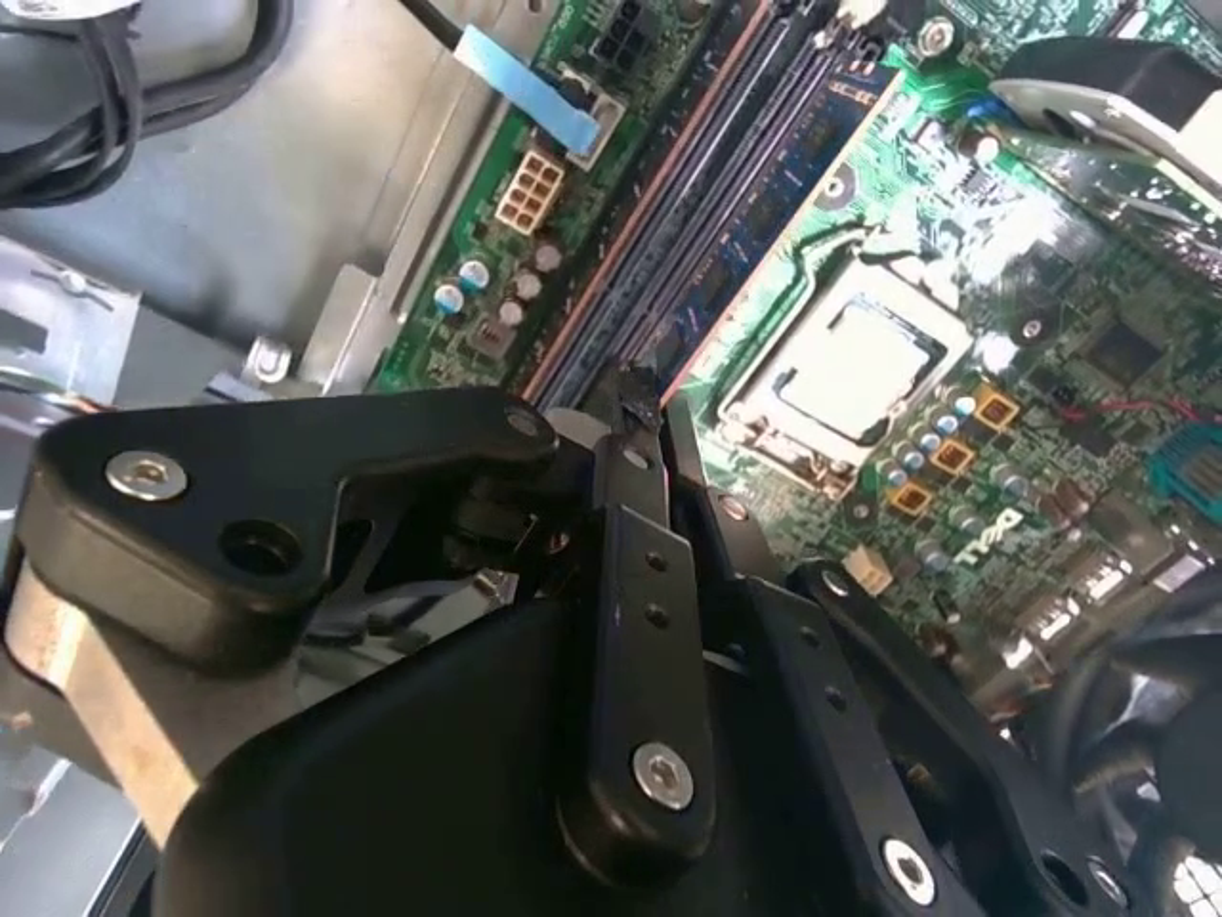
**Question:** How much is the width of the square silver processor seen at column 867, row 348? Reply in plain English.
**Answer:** Best guess: 0.065 metres.

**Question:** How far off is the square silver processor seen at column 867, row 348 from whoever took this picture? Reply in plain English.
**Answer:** About 0.215 metres from the camera.

